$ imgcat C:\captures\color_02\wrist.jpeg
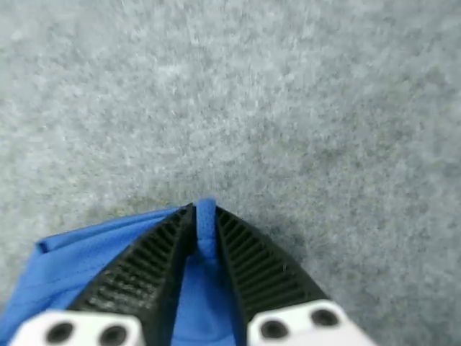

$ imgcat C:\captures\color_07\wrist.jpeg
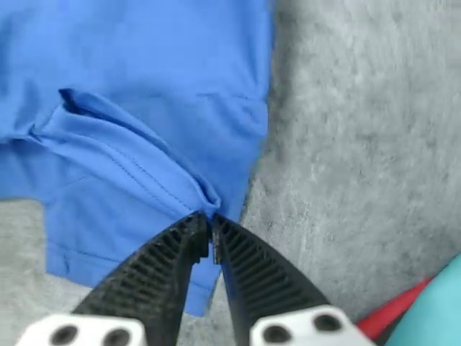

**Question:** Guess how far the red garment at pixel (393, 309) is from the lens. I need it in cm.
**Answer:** 21.8

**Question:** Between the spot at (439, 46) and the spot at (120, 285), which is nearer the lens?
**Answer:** spot at (120, 285)

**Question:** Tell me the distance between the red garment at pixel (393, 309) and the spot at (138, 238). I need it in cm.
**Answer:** 17.3

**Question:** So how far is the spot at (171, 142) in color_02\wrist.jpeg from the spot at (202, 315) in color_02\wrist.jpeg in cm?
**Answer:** 7.8

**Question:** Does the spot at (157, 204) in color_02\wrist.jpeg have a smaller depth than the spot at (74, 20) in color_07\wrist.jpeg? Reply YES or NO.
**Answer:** YES

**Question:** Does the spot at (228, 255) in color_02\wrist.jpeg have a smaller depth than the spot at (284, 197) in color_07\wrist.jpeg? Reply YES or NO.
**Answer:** YES

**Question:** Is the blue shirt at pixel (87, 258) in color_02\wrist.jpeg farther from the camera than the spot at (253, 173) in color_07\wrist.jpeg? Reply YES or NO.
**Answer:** NO

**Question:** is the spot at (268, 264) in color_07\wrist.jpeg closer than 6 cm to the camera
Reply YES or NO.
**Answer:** NO

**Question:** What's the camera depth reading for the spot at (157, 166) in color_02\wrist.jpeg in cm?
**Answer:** 15.8

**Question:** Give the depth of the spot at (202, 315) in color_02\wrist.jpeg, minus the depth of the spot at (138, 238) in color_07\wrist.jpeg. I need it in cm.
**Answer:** -6.8

